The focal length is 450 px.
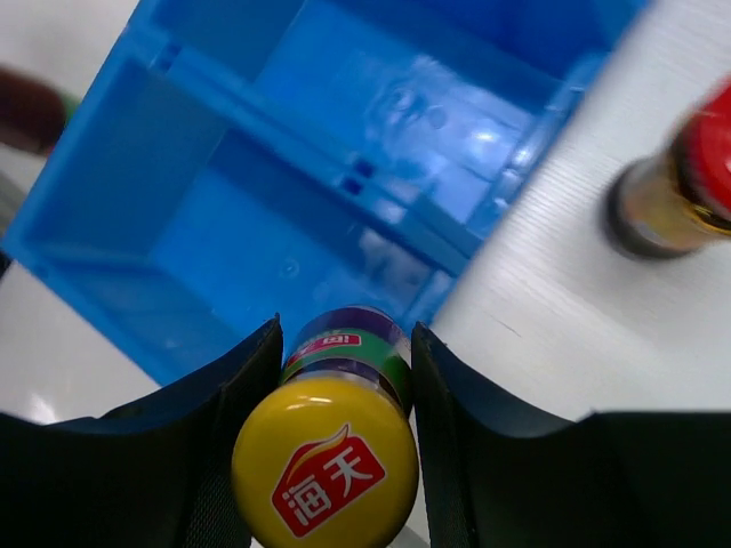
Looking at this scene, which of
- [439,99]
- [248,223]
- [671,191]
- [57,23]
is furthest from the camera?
[57,23]

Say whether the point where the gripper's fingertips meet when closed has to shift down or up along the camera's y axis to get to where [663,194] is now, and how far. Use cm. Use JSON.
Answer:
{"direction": "up", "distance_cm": 5.7}

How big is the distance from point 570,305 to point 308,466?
0.27 metres

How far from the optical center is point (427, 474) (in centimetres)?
3.1

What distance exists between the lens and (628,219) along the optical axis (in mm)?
255

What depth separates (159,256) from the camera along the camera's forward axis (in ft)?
1.21

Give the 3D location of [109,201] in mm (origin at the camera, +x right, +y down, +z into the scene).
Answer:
(-176, -54, 304)

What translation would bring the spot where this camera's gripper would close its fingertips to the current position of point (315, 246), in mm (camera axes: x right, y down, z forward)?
(-31, -43, 189)

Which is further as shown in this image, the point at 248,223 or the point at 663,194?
the point at 248,223

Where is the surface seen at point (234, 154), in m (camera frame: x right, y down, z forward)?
(-0.105, -0.101, 0.357)

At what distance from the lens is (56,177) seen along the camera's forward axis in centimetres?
26.3

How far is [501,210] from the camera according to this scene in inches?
10.18

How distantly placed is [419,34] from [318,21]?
8.2 cm

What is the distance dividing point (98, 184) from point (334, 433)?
283mm

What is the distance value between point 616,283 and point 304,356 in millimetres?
256

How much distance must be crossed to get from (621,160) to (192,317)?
314 mm

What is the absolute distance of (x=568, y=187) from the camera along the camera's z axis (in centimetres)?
30.2

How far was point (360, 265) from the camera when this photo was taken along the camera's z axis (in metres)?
0.33

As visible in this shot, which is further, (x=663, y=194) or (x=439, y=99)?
(x=439, y=99)

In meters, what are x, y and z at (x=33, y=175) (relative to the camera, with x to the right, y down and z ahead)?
(-0.304, -0.097, 0.405)

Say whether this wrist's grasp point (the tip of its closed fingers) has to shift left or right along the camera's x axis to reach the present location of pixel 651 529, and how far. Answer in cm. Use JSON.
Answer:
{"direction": "right", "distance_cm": 2.5}

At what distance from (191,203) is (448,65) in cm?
22.6

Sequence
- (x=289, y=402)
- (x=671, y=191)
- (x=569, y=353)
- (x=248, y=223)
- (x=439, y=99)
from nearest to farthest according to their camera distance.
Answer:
1. (x=289, y=402)
2. (x=671, y=191)
3. (x=569, y=353)
4. (x=439, y=99)
5. (x=248, y=223)

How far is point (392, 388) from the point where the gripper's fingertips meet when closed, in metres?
0.06

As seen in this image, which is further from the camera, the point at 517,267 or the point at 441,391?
the point at 517,267

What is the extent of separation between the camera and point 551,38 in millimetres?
269

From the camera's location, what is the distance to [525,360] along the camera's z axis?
0.30 meters
